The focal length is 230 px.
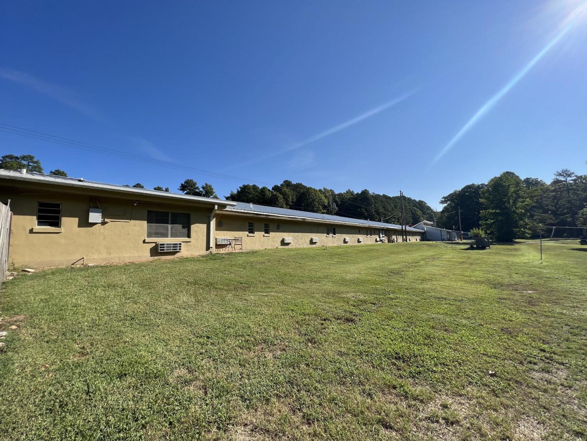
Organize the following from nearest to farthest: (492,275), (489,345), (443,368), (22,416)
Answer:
(22,416)
(443,368)
(489,345)
(492,275)

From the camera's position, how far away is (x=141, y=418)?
6.30 ft

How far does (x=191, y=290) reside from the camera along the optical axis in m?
5.90

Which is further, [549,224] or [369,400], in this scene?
[549,224]

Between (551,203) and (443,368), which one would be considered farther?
(551,203)

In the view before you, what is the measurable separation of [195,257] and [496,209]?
140ft

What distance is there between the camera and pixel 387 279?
7734 mm

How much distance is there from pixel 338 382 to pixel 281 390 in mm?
593

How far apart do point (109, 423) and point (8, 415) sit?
0.84 meters

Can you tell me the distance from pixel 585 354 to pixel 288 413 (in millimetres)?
3942

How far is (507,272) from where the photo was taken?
30.5 feet

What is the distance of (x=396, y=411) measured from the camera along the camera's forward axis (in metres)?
2.01

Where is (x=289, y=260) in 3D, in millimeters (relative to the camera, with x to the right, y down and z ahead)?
(-178, 1947, 11227)

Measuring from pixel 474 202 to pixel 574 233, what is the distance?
25.3 meters

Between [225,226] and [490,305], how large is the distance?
1234cm

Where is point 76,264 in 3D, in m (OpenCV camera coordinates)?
(-7.68, 1.54, 8.18)

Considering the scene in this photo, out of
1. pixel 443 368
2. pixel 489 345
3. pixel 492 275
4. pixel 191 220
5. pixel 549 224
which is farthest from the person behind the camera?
pixel 549 224

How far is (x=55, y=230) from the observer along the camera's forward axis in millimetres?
7828

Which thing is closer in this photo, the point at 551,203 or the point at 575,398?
the point at 575,398

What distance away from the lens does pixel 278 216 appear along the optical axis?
16.5 meters

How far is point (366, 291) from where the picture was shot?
609 cm

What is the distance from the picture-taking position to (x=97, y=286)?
227 inches

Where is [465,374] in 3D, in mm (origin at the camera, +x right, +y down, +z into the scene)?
(1895, 1688, 2539)
